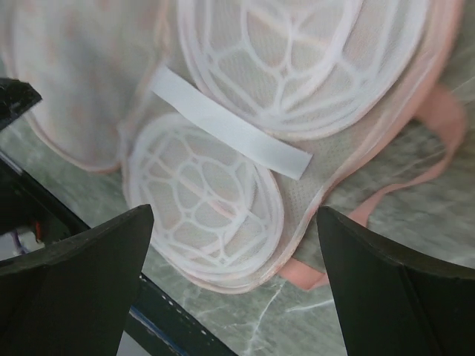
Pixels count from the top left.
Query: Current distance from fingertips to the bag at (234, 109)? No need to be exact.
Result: 11 centimetres
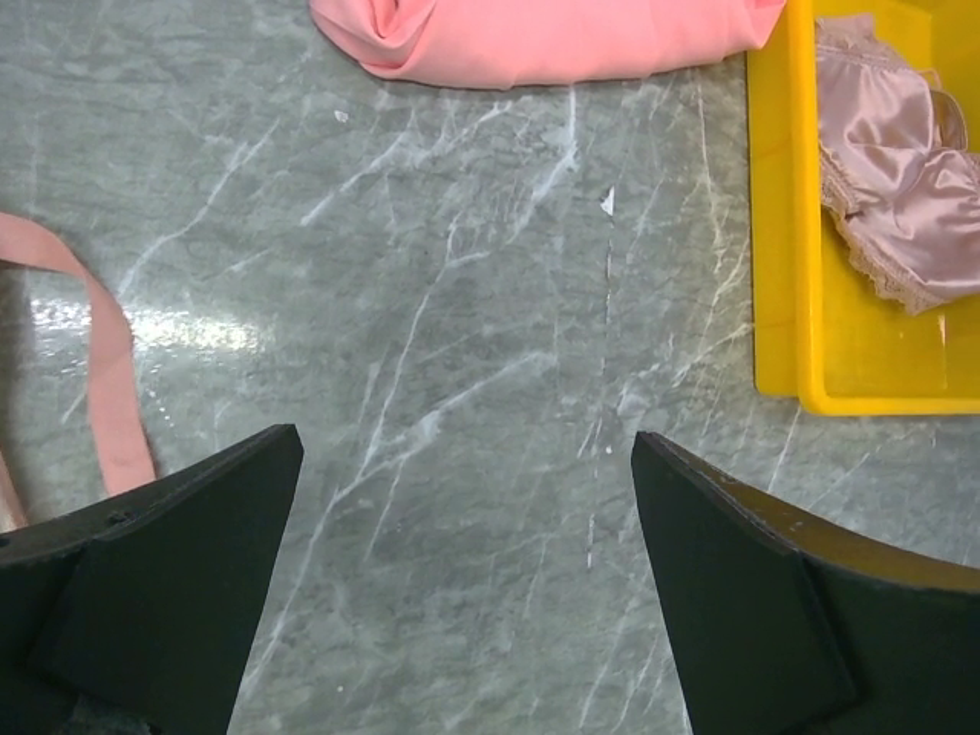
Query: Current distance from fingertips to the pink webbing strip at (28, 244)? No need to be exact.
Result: 24 centimetres
